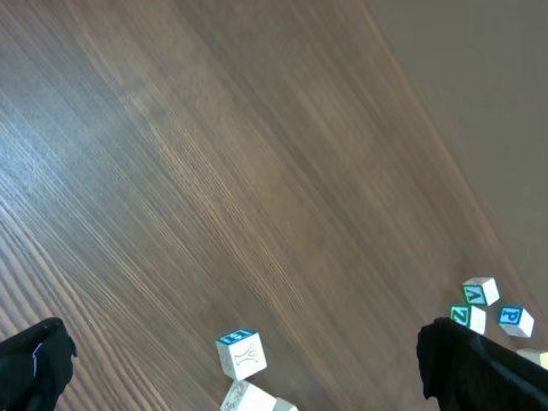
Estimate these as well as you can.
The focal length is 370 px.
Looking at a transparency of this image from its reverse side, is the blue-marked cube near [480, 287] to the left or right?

left

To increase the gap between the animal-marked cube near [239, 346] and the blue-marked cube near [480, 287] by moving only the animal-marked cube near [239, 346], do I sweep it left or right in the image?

left

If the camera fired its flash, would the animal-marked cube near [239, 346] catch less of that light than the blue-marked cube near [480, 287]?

no

